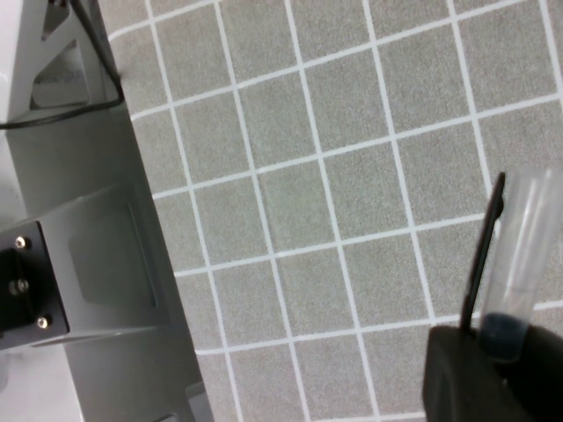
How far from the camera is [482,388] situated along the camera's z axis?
0.09m

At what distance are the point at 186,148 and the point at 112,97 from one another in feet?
0.77

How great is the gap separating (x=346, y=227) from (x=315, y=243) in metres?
0.02

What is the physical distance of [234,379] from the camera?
1.054 feet

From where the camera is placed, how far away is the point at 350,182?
0.929ft

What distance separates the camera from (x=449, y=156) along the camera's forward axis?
0.27m

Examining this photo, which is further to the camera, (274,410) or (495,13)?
(274,410)

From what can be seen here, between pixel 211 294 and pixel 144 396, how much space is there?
0.887ft

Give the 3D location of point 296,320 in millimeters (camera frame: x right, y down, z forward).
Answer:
(9, 56, 303)

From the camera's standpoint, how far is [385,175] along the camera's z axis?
0.28 metres

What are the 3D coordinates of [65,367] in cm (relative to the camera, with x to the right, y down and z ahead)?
(-18.5, 12.5, 46.5)

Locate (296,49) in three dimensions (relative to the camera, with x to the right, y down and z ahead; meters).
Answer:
(0.009, -0.092, 0.283)

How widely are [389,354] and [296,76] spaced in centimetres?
15.7

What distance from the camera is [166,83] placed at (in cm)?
31.1

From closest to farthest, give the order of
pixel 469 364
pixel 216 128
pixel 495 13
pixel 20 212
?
pixel 469 364 < pixel 495 13 < pixel 216 128 < pixel 20 212

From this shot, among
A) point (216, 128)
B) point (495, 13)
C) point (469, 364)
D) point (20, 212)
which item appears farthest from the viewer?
point (20, 212)

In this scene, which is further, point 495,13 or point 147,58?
point 147,58

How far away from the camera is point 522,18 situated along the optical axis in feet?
0.81

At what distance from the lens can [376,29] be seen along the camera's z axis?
26.8 centimetres

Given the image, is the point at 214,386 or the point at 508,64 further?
the point at 214,386

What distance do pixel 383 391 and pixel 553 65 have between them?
18.3 cm

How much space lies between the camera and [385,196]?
27.8 centimetres

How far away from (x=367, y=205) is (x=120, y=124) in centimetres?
35.6
